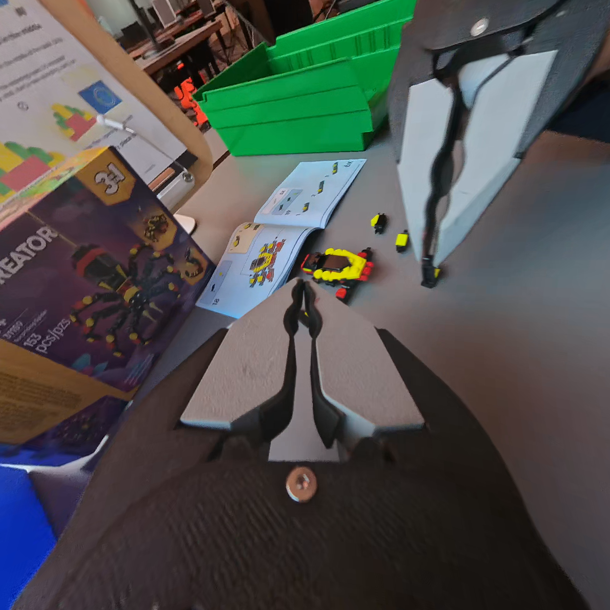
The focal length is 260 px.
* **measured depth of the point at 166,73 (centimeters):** 154.4
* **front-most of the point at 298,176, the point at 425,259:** point at 425,259
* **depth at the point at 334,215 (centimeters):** 28.9
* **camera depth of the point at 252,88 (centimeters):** 33.8
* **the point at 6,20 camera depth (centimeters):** 22.6
